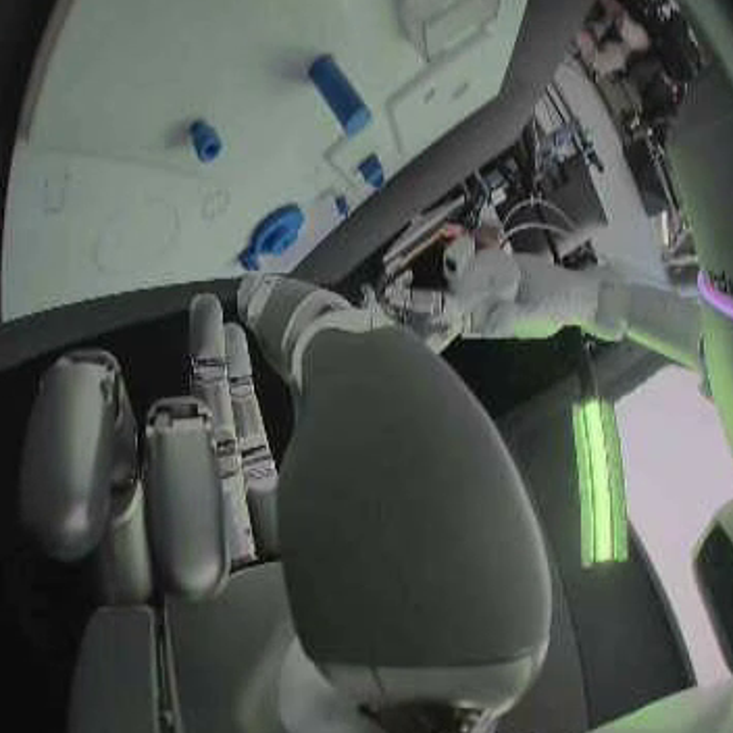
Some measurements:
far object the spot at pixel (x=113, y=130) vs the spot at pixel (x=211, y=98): The spot at pixel (x=211, y=98).
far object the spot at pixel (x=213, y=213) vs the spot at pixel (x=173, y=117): The spot at pixel (x=213, y=213).
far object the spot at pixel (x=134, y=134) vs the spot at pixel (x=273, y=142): The spot at pixel (x=273, y=142).
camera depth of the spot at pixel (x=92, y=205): 92 mm.
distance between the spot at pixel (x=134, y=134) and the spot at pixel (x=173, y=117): 21 mm.
